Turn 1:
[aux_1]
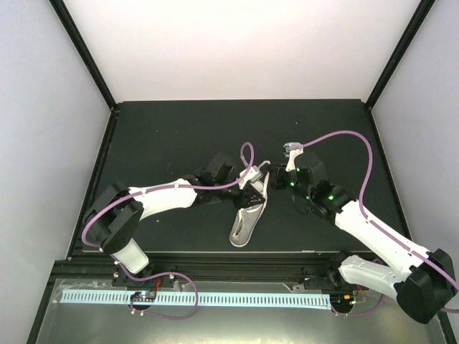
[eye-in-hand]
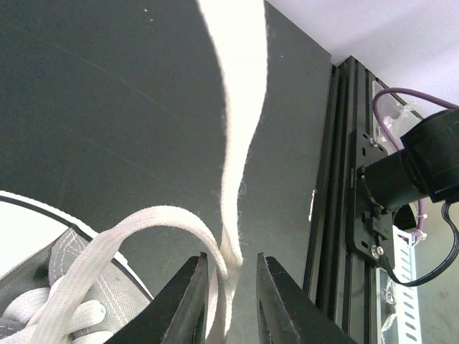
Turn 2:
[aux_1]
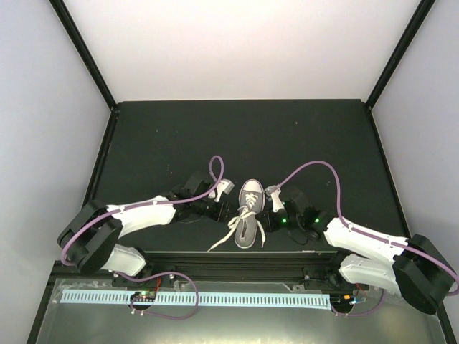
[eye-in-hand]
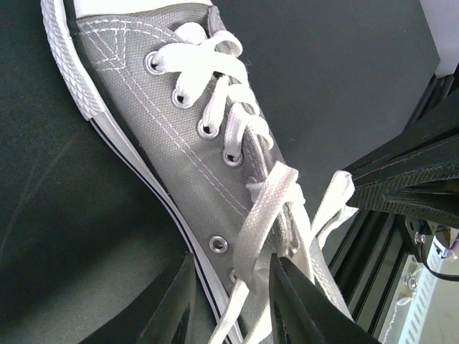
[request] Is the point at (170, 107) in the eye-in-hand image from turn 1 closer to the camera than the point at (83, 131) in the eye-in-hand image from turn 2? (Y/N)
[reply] N
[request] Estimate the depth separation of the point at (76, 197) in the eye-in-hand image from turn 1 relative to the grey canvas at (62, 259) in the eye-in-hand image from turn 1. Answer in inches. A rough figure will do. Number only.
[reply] 2
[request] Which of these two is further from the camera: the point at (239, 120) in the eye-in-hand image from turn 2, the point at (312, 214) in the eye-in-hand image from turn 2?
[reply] point at (312, 214) in the eye-in-hand image from turn 2
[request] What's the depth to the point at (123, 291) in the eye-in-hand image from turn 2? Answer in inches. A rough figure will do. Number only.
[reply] 5
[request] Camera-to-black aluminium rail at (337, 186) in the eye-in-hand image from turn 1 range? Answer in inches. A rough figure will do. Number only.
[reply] 14
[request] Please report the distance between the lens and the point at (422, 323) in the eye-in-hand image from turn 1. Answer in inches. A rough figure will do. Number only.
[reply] 13
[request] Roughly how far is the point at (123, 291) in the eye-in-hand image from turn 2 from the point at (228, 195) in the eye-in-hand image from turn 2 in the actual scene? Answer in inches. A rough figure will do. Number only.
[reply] 3
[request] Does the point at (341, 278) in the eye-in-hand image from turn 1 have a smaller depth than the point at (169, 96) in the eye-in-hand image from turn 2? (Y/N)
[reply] N
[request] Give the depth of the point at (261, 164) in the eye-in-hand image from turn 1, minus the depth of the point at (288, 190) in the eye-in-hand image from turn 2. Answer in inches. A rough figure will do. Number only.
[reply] 8
